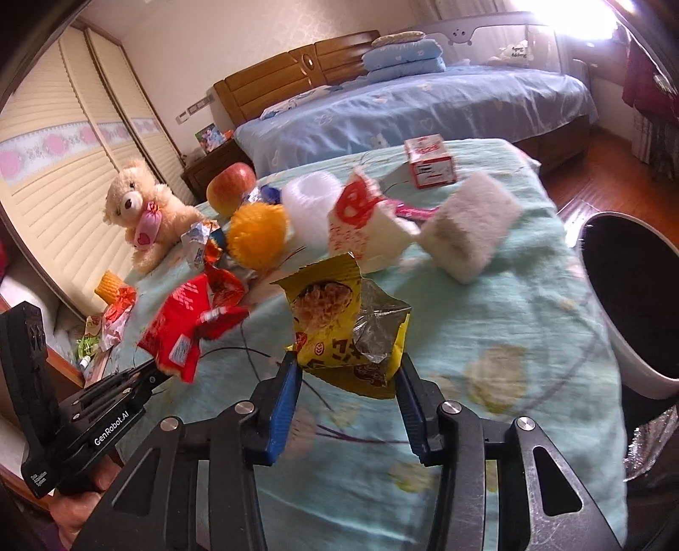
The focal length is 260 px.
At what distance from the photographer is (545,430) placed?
0.085 meters

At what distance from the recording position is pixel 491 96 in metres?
0.522

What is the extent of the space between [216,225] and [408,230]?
0.253 metres

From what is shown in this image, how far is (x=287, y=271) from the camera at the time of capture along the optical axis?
0.787ft

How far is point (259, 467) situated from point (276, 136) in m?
0.637

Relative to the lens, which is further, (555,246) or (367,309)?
(555,246)

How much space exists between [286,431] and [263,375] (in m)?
0.098

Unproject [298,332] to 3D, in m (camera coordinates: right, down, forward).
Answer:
(-0.021, 0.018, 0.115)

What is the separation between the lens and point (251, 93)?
68.15 inches

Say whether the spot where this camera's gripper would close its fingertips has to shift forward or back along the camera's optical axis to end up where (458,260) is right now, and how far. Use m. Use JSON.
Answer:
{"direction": "forward", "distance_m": 0.022}

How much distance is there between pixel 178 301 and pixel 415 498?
18.7 centimetres

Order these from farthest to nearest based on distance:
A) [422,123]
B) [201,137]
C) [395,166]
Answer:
1. [201,137]
2. [422,123]
3. [395,166]

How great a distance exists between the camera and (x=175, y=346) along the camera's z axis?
0.454 ft

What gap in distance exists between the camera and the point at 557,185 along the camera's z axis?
2.798 feet

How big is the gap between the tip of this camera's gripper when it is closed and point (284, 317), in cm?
8.8

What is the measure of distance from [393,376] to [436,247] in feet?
0.304

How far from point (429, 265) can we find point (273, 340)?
5.07 inches

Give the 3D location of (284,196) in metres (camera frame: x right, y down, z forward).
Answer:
(-0.056, -0.089, 0.228)

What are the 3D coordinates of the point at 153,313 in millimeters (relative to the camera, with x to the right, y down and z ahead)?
(-270, 32, 296)

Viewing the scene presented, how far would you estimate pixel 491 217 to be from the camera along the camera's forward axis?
0.500 ft

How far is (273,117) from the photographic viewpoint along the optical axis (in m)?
1.499

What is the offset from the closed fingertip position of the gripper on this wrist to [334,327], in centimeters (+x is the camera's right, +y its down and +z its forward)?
(-0.5, -2.2, -2.6)

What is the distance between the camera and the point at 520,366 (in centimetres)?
11.4

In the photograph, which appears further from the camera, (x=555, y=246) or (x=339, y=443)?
(x=555, y=246)

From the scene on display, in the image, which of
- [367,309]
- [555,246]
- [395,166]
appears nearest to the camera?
[367,309]

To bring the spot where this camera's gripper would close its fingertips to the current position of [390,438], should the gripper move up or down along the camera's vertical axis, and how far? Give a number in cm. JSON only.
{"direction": "down", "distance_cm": 4.0}

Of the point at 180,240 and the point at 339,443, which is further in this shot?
the point at 180,240
